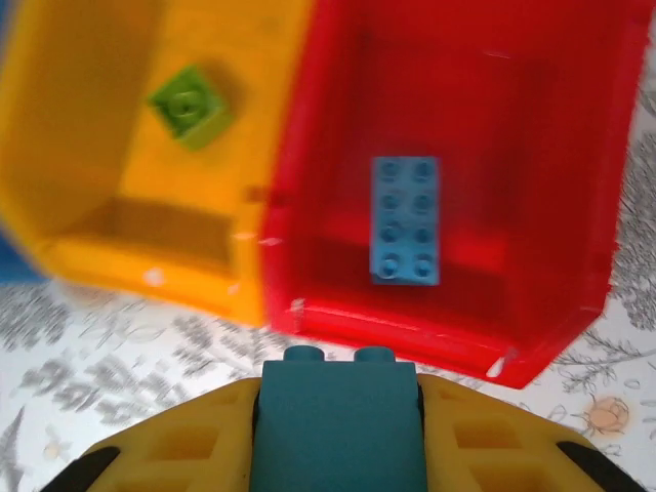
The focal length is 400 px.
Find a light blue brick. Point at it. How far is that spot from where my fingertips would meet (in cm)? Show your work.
Where the fingertips would meet: at (336, 398), depth ≈ 9.3 cm
Light blue brick: at (406, 218), depth ≈ 19.4 cm
Ahead = object depth − fingertip depth = 19.4 − 9.3 = 10.1 cm
Right of the fingertips ≈ 3.5 cm
Down from the fingertips ≈ -4.9 cm
Total distance = √(ahead² + right² + down²) = √(10.1² + 3.5² + (-4.9)²) = 11.8 cm
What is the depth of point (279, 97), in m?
0.148
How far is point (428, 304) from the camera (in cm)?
20.9
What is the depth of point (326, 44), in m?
0.148
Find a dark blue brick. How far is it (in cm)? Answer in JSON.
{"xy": [341, 429], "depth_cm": 7.1}
